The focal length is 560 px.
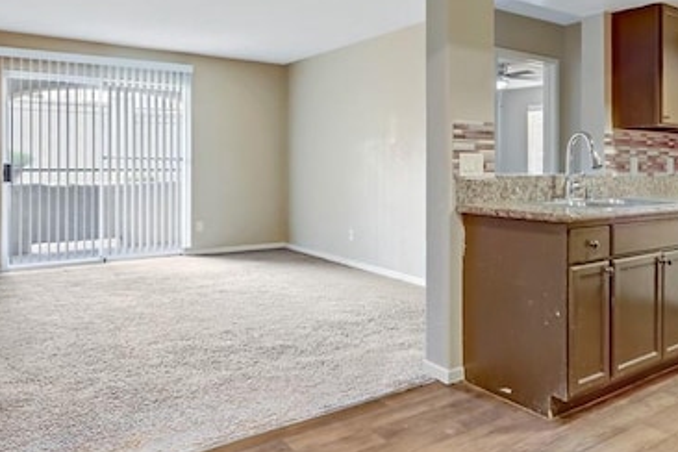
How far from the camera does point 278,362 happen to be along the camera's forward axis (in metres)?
3.26

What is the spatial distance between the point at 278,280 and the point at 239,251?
1844 mm

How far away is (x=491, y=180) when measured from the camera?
2885 millimetres

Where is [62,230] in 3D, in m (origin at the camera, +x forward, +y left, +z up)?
(6.19, 2.90, -0.02)

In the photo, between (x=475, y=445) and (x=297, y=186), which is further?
(x=297, y=186)

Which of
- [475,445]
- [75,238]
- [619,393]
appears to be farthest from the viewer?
[75,238]

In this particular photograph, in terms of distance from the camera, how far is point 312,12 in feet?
15.4

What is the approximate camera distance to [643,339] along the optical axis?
2665 millimetres

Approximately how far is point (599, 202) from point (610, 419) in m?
1.11

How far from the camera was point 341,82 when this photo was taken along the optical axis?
20.3 ft

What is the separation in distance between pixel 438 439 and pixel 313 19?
3.82 meters

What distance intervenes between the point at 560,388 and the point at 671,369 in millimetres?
1016

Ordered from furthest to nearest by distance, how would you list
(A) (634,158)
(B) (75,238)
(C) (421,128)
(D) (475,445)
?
(B) (75,238) → (C) (421,128) → (A) (634,158) → (D) (475,445)

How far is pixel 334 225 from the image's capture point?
6.53 meters

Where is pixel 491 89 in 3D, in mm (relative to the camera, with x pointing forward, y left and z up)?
(2871, -814, 724)

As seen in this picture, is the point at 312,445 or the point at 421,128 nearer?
the point at 312,445

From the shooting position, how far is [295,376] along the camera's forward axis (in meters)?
3.03

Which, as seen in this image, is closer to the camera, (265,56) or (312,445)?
(312,445)

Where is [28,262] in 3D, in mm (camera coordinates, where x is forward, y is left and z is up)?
(6064, 3146, -335)

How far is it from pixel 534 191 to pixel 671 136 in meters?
1.74

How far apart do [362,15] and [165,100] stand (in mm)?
2883

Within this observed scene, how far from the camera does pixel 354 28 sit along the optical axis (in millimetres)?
5250

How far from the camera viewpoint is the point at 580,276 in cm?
237
